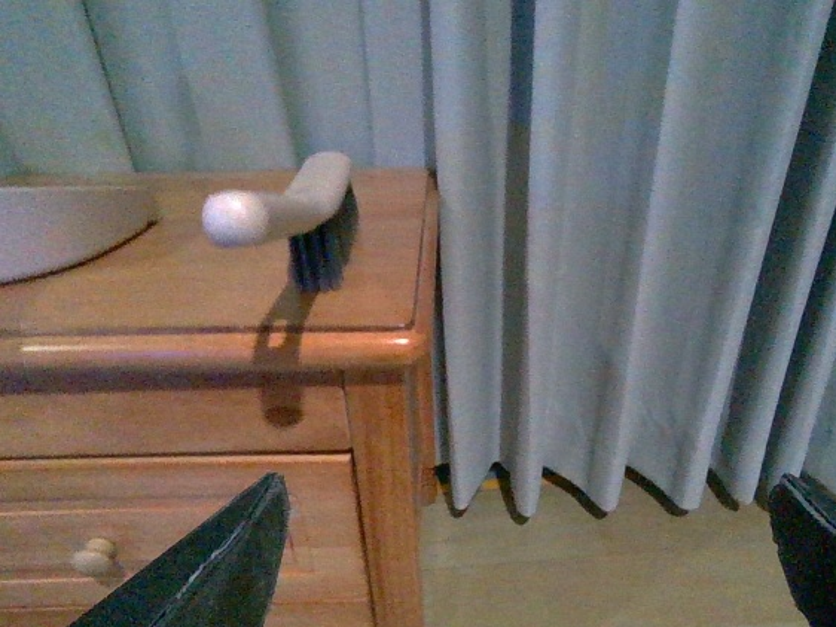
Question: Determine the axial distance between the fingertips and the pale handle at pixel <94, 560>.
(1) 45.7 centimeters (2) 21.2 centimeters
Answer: (2) 21.2 centimeters

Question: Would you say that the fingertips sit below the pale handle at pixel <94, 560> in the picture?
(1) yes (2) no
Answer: (2) no

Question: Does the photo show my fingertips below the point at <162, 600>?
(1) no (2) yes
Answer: (1) no

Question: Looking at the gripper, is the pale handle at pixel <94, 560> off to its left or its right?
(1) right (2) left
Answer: (2) left

